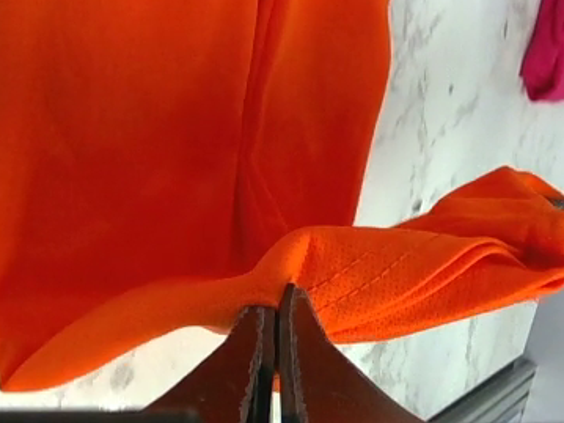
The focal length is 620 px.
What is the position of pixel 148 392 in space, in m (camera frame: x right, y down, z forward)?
(-0.065, 0.088, 0.297)

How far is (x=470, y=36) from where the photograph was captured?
0.426m

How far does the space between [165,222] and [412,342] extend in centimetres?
31.0

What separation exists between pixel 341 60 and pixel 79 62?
13.8cm

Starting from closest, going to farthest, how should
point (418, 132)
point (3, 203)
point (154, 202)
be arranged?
1. point (3, 203)
2. point (154, 202)
3. point (418, 132)

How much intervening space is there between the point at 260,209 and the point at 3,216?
0.384 ft

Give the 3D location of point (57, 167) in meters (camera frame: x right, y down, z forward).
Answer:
(-0.081, -0.016, 0.221)

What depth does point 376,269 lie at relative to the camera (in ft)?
0.538

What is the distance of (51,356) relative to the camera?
0.196 metres

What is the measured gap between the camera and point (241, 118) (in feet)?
0.896

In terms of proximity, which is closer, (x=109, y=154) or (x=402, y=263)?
(x=402, y=263)

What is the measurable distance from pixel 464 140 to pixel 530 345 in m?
0.476

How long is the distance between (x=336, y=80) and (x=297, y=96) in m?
0.025

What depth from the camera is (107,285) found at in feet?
0.799

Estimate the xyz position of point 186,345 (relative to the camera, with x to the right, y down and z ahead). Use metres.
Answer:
(-0.048, 0.067, 0.307)

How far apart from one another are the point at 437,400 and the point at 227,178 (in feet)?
1.344

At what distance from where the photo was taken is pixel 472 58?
1.434 feet

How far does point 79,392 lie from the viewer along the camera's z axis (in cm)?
26.6

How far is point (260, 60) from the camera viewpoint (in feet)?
0.892

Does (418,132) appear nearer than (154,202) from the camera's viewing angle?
No

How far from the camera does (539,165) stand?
0.604 m

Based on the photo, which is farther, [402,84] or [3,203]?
[402,84]

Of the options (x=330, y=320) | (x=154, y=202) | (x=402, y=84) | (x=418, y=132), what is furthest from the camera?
(x=418, y=132)
